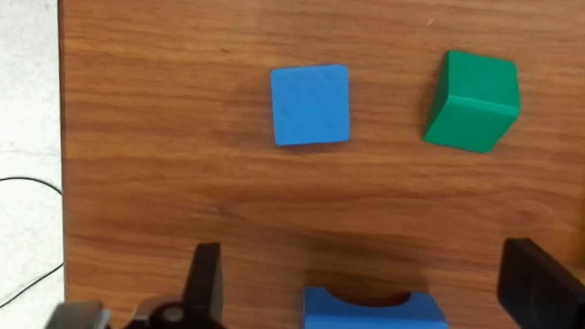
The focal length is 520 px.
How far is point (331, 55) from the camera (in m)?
0.22
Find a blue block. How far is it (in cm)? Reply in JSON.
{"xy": [312, 114], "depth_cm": 19.9}
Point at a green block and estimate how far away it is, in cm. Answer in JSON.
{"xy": [474, 112], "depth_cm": 20.7}
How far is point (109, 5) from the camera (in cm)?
22.3
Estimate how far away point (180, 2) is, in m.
0.22
